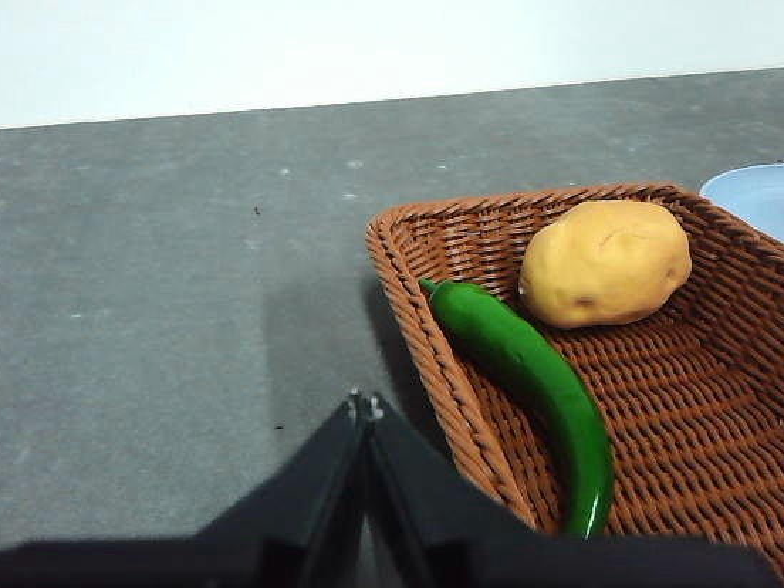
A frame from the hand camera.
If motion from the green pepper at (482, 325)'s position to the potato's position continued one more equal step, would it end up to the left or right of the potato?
right
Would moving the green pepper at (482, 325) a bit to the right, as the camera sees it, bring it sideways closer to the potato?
yes
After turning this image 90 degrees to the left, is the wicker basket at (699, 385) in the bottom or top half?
top
